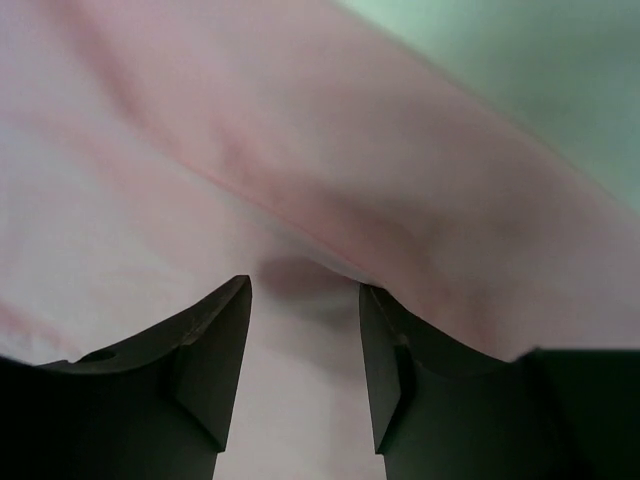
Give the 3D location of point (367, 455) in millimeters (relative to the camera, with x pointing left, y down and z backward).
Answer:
(-27, 119, -220)

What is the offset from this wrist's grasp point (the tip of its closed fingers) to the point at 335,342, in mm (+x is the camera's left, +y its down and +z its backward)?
(-13, 27, -26)

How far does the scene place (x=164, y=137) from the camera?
145mm

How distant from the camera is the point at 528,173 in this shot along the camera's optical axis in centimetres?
10.9

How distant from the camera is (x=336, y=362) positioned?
0.183 meters

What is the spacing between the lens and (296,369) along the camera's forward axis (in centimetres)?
19.7

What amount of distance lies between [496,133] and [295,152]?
0.061m

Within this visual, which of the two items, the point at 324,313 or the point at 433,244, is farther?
the point at 324,313

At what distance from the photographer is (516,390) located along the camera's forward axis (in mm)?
39

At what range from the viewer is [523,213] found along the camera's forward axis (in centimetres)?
11.6

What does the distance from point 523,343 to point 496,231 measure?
0.157 feet

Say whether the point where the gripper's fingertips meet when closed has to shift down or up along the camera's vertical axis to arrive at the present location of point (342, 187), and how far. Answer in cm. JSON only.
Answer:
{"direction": "up", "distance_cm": 3.6}

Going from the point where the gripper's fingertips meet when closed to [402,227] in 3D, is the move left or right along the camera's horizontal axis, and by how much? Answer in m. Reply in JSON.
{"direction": "right", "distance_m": 0.034}

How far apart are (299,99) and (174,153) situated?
0.186 feet

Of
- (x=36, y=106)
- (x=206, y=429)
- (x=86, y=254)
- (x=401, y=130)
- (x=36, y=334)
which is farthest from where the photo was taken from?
(x=36, y=334)

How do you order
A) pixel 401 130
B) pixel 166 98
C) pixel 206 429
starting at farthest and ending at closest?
pixel 166 98, pixel 401 130, pixel 206 429

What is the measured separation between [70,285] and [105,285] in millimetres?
32

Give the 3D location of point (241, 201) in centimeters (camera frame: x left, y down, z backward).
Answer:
(3.0, -1.7, -14.9)

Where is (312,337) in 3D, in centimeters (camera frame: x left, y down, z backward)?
(0.4, 4.2, -17.9)

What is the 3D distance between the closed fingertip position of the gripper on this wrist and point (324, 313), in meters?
0.023

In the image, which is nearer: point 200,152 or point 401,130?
point 401,130

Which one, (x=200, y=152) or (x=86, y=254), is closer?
(x=200, y=152)

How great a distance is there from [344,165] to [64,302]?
21.4 centimetres

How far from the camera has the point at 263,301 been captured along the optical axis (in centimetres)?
17.5

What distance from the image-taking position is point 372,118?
0.116 meters

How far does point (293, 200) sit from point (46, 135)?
11.4 centimetres

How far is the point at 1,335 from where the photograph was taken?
30.7 cm
